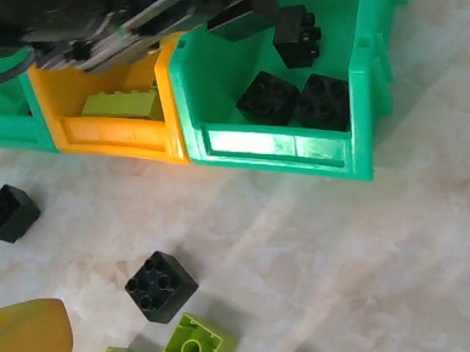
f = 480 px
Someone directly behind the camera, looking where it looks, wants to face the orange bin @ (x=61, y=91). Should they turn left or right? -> Left.
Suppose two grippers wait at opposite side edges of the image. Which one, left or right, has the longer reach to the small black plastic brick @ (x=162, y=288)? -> Right.
